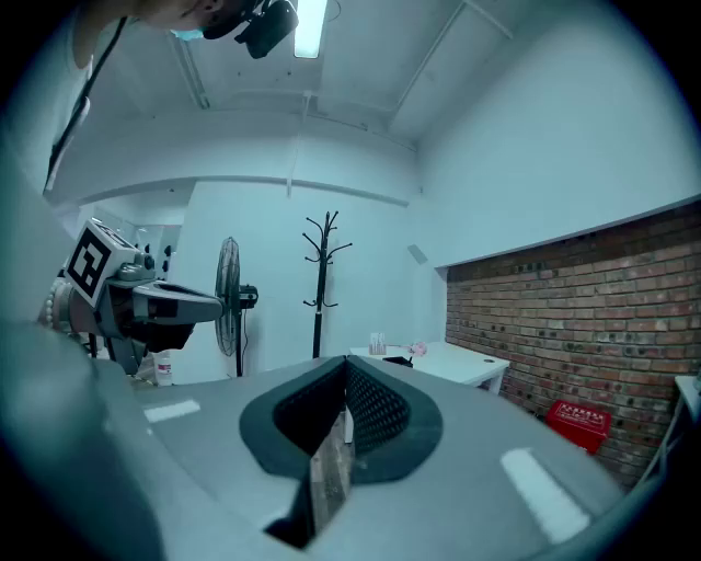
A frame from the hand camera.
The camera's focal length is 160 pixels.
> depth from camera for the point at [197, 276]
Reply in plain English.
Around 1.13 m.
> depth from camera for the point at [450, 171]
Reply in plain English.
Around 1.16 m.
> depth from camera for the point at [469, 346]
Reply in plain English.
Around 1.08 m.
> depth from camera for the point at [386, 313]
Reply in plain English.
Around 1.43 m.
